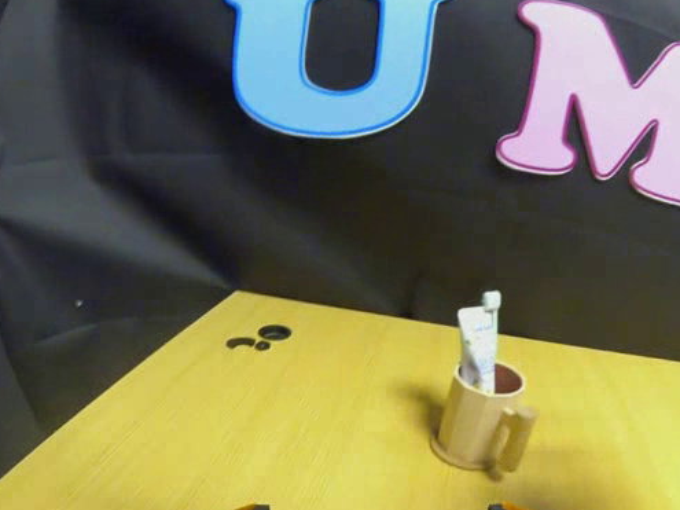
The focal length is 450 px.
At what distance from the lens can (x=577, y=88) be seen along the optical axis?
0.522 m

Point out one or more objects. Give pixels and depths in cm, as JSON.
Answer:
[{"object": "thin tan coaster", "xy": [458, 458], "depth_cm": 39.4}, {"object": "white toothpaste tube", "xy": [477, 348], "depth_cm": 37.5}]

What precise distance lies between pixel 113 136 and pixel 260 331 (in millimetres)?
461

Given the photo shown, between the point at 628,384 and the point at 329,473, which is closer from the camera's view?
the point at 329,473

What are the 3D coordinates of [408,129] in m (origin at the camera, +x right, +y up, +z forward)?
(0.093, 0.204, 0.598)

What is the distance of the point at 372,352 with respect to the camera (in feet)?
2.077

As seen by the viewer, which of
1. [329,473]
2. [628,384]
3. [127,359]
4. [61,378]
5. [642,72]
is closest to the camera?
[329,473]

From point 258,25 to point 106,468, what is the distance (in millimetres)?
676

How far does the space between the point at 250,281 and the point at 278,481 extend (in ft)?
1.542

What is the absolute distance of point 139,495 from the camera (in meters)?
0.319

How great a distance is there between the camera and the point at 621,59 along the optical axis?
488 mm

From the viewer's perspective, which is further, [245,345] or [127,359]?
[127,359]

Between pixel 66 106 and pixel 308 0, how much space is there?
0.453 metres

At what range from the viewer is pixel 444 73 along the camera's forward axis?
0.558m

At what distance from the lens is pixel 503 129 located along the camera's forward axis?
57.1 centimetres

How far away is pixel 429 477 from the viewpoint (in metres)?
0.377

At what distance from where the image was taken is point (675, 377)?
1.913ft

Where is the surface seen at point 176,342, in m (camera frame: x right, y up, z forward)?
(-0.247, -0.141, 0.615)
